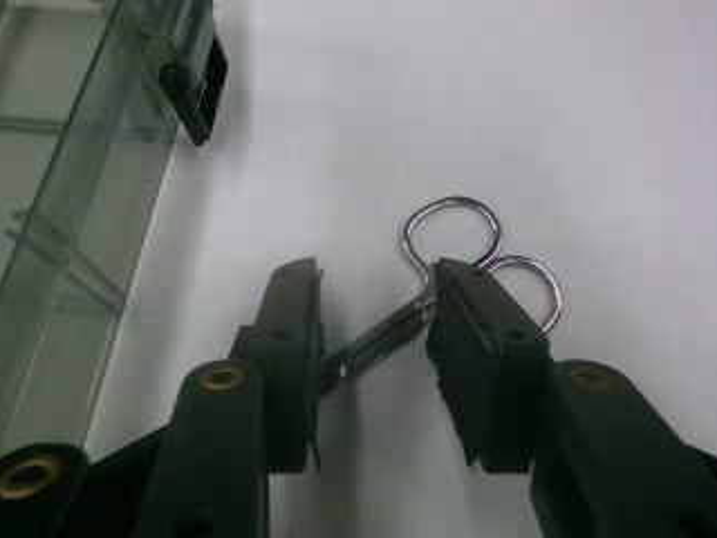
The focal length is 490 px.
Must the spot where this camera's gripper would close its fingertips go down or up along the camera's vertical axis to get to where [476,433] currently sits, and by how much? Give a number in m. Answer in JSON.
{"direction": "down", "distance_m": 0.023}

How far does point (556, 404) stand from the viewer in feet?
0.21

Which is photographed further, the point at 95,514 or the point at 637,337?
the point at 637,337

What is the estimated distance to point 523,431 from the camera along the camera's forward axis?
0.233ft

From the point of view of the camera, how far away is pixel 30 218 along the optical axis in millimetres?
72

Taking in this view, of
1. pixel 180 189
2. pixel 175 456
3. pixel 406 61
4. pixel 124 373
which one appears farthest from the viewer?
pixel 406 61

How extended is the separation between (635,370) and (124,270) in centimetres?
12.0

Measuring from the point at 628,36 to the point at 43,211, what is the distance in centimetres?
17.6

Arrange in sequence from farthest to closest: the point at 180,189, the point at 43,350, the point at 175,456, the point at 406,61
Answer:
the point at 406,61
the point at 180,189
the point at 43,350
the point at 175,456

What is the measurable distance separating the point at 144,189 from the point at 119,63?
2.9 cm

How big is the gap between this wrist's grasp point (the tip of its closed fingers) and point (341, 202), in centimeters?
2.6

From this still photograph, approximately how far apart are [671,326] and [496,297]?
2.65 inches

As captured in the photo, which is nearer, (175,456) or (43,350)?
(175,456)

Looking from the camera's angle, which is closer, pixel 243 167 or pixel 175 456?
pixel 175 456

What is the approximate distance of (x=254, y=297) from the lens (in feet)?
0.38

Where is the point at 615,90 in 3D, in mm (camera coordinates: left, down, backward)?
(-78, -54, -152)

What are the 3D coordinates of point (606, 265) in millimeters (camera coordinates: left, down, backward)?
(-63, -1, -127)

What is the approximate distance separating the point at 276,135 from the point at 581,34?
0.346 ft

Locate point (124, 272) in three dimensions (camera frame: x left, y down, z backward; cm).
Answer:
(5.3, 0.1, -10.7)

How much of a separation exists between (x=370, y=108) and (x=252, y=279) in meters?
0.06

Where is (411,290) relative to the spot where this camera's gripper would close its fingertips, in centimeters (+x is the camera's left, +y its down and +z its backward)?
(-0.9, 0.3, -0.7)

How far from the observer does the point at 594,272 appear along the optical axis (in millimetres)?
126

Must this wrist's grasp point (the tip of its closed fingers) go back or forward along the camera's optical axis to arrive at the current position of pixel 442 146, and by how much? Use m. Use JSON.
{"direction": "forward", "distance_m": 0.026}

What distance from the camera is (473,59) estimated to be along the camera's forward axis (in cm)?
15.2

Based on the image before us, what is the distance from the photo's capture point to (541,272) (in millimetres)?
124

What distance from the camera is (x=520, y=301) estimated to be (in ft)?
0.40

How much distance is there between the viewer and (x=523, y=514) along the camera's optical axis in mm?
101
